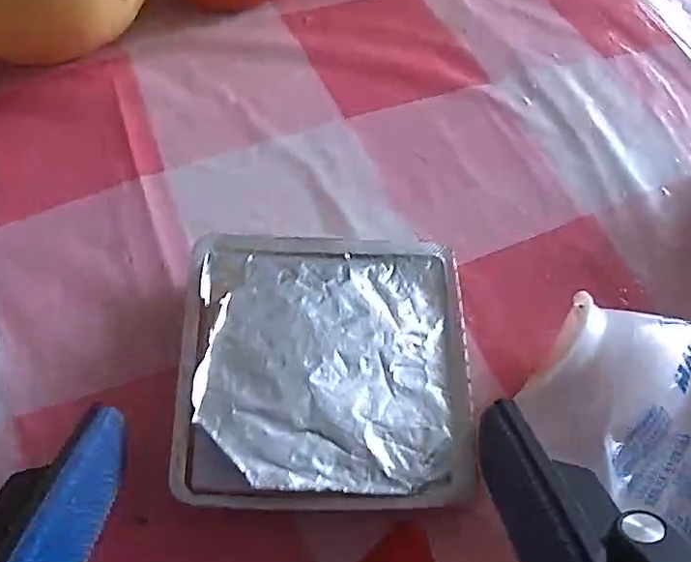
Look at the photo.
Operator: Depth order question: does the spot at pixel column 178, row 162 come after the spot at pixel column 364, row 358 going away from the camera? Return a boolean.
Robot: True
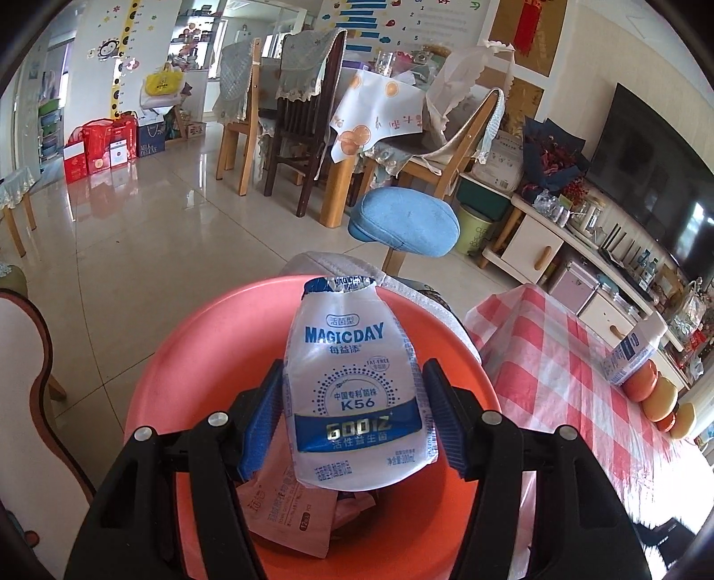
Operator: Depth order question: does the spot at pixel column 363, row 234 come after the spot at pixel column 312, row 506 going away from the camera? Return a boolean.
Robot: True
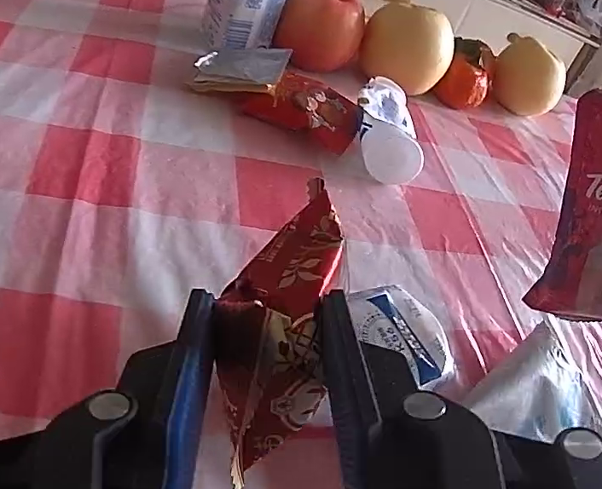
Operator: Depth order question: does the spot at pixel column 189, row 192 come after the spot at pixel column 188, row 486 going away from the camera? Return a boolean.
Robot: True
